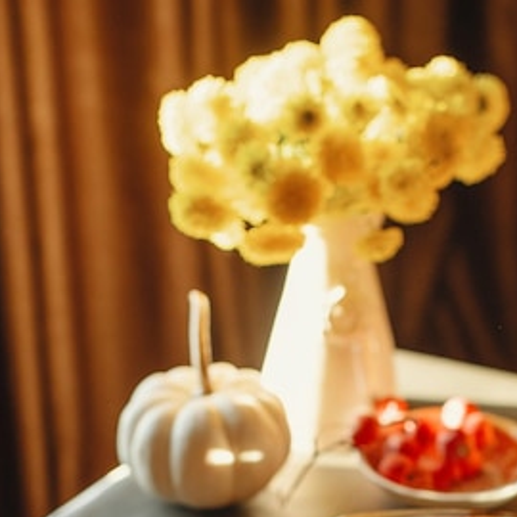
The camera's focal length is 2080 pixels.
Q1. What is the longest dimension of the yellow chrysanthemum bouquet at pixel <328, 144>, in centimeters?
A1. 23.8 centimeters.

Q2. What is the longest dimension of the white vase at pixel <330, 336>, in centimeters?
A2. 17.2 centimeters.

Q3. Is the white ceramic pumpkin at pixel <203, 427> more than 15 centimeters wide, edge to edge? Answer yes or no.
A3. No.

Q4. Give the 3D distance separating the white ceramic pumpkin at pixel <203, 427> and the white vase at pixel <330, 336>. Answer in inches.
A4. 5.2 inches.

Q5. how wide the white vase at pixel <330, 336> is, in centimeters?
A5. 9.1 centimeters.

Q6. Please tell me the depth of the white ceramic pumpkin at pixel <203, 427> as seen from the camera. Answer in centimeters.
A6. 145.5 centimeters.

